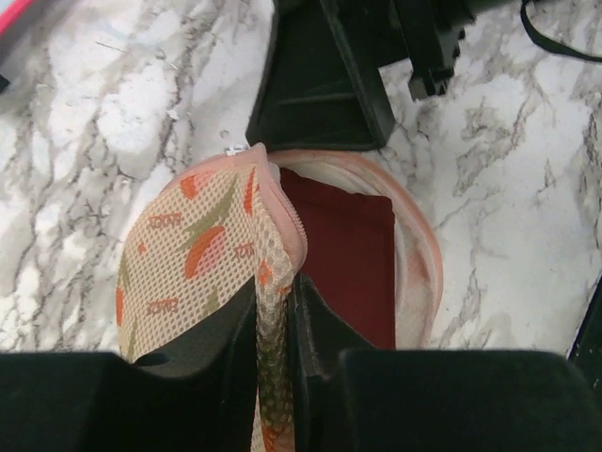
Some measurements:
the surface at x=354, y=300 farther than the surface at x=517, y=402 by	0.218 m
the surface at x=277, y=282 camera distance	0.119 m
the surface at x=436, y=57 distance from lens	0.151 m
